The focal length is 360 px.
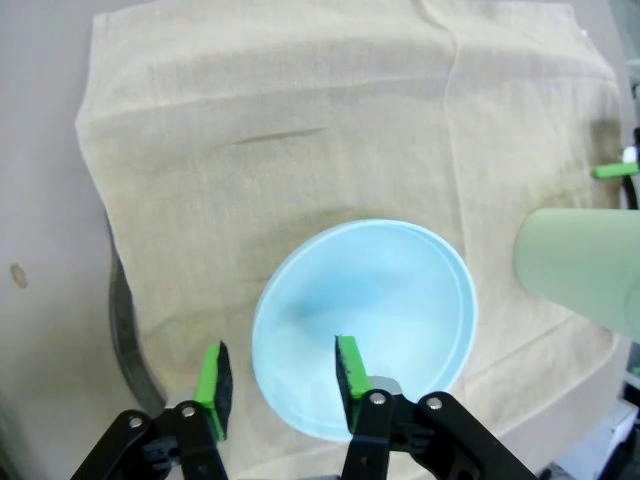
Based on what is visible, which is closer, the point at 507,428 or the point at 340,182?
the point at 340,182

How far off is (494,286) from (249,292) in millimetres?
170

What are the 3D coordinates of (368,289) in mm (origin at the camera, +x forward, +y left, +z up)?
(184, -29, -22)

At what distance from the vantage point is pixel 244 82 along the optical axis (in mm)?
171

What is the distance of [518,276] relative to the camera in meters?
0.236

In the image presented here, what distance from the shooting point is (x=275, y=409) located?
0.154m

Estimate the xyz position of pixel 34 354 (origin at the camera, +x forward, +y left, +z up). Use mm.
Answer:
(177, 178, -68)

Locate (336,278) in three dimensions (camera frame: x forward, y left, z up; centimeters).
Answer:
(18.1, -1.2, -1.6)

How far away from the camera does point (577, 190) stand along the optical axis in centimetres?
24.7

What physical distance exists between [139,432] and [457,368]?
157 millimetres

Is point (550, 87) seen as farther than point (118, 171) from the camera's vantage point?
Yes

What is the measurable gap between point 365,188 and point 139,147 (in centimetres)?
12.4

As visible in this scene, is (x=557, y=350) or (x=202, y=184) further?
(x=557, y=350)

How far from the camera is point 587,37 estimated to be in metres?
0.242

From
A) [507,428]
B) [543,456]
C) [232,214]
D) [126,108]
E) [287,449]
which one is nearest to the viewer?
[126,108]

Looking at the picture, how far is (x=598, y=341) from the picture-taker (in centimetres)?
27.4

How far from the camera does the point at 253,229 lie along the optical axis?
19.1 cm

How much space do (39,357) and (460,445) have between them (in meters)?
0.235

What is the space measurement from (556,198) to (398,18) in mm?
181

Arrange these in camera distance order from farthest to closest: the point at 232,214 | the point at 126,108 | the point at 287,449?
1. the point at 287,449
2. the point at 232,214
3. the point at 126,108

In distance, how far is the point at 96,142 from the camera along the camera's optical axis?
0.488 ft

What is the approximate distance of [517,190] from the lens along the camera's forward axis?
0.230m

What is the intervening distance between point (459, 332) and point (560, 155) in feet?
0.591
